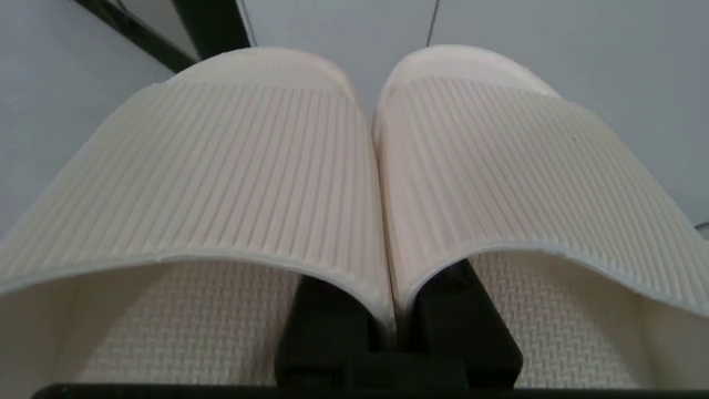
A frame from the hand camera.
nearest pick (the point at (141, 78), the point at (474, 38)):
point at (474, 38)
the point at (141, 78) ↔ the point at (474, 38) distance (cm):
88.7
